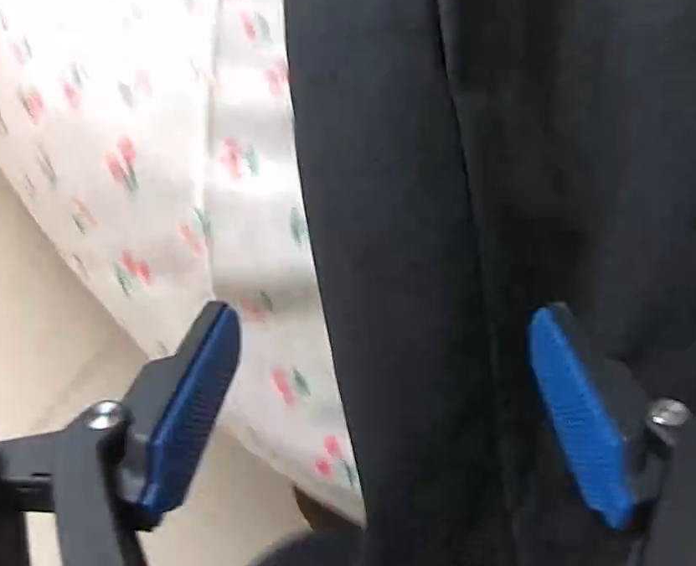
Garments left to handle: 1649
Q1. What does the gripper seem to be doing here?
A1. Handling clothes or fabric

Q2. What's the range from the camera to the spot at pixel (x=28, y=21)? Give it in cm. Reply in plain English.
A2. That's 19.8 cm.

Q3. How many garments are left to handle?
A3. 1649 garments

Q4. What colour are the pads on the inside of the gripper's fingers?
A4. Blue

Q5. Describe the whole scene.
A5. Two gripper fingers reach in from the lower left and lower right, in front of some fabric. A plain, very dark piece fills the right side, and a shiny white piece with a small red and green print is on the left. A pale beige surface shows at the lower left.

